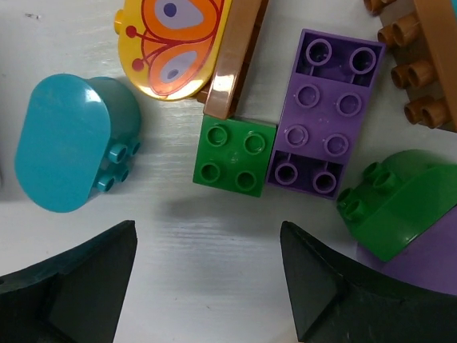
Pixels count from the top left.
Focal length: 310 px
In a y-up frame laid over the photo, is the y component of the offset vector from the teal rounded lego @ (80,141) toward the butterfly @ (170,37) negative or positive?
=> positive
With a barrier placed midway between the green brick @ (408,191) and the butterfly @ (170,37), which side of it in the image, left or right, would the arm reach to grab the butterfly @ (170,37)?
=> left
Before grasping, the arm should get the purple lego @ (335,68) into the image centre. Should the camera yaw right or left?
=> right
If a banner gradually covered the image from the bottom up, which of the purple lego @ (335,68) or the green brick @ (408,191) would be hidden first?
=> the green brick
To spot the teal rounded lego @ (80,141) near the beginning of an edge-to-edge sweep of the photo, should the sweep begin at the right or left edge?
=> left
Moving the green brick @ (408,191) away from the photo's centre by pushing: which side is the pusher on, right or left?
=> left
